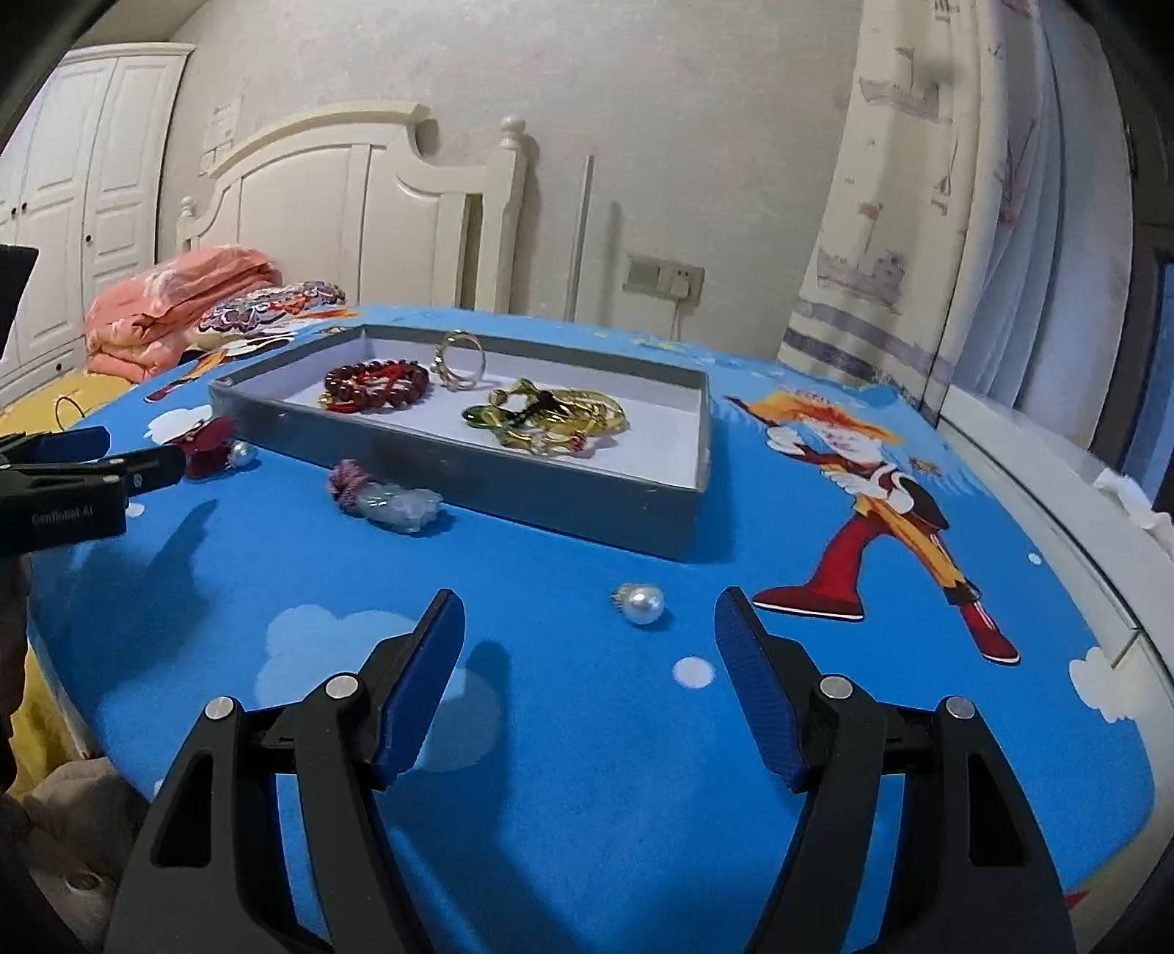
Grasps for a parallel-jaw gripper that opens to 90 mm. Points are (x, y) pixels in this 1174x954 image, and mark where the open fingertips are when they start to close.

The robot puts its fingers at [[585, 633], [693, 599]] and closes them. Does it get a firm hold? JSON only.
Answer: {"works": true}

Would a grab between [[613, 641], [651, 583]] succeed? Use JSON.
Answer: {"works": true}

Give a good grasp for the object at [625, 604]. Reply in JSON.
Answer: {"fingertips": [[625, 647], [647, 578]]}

